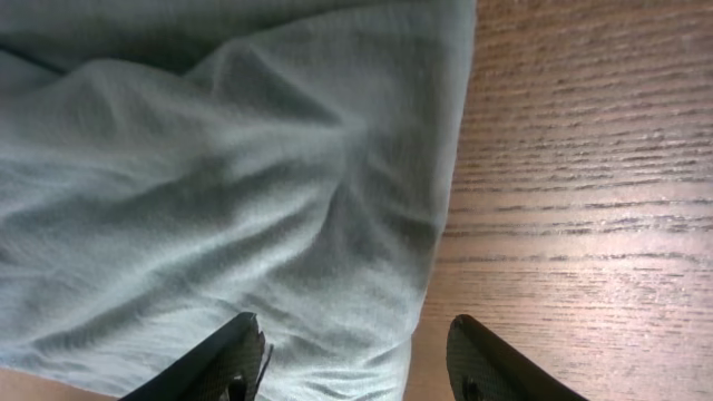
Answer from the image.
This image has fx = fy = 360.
The camera's distance to the fabric at [228, 129] comes out to 94 millimeters.
To center on the fabric at [228, 129], the arm must translate left.
